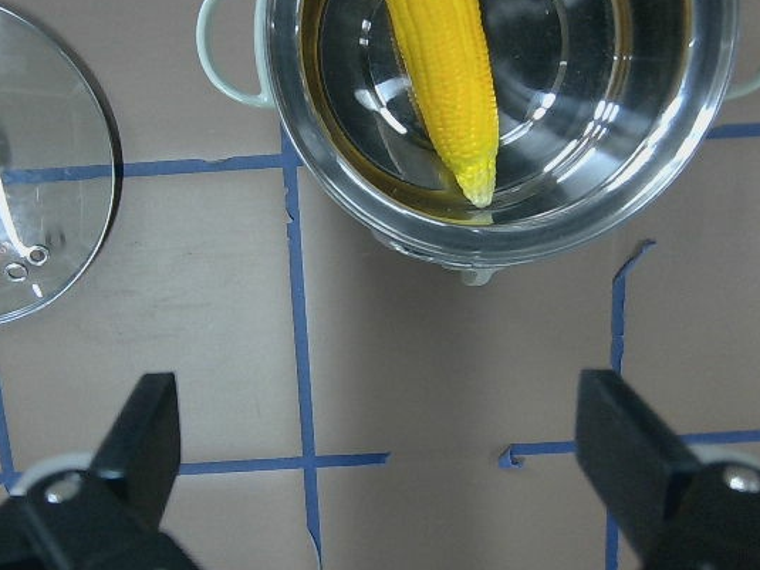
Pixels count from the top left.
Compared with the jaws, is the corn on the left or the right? right
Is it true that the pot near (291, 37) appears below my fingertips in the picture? no
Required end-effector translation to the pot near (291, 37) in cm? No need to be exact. 3 cm left, 10 cm up, 20 cm forward
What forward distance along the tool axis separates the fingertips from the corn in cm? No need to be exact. approximately 24 cm
